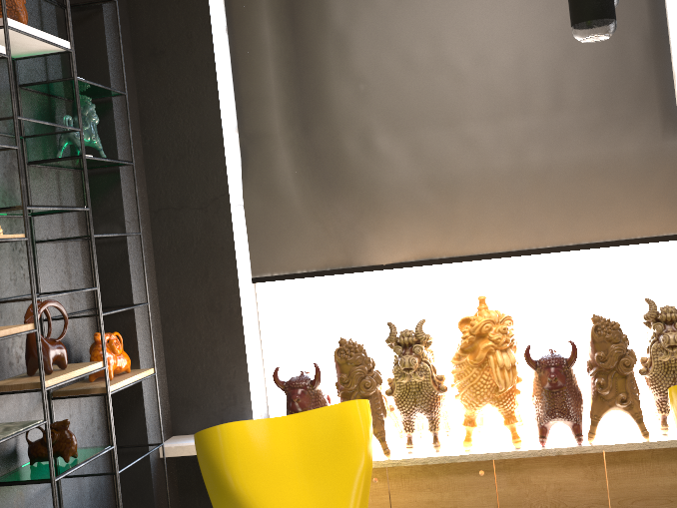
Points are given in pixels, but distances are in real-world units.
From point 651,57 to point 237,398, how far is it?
2647 mm

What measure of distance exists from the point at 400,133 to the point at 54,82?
5.29 ft

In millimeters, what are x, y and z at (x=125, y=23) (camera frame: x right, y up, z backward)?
(-1089, 1181, -4544)

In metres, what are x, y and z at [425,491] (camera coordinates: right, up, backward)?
(0.37, -1.01, -3.77)

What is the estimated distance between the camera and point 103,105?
4322mm

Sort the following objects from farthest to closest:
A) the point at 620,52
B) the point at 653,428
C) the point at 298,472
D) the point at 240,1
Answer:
the point at 240,1 → the point at 620,52 → the point at 653,428 → the point at 298,472

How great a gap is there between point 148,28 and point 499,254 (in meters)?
2.14

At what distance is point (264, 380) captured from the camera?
15.7 feet

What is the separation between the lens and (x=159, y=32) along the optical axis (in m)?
4.56

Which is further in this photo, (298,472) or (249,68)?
(249,68)

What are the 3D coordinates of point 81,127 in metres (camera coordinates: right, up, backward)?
(-1.09, 0.54, -3.79)

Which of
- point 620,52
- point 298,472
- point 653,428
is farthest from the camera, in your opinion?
point 620,52

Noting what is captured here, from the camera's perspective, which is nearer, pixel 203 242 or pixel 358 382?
pixel 358 382

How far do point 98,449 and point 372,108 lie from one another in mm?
2014

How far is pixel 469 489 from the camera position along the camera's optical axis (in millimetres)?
3735

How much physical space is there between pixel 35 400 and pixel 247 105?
5.71 feet

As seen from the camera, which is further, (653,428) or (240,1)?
(240,1)

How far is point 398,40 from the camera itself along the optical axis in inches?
170

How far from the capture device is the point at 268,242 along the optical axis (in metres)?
4.49

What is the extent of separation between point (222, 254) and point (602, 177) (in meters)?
1.93

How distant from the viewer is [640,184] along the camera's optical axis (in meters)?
4.12

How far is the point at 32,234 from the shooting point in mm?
3836

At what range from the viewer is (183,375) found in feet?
15.1
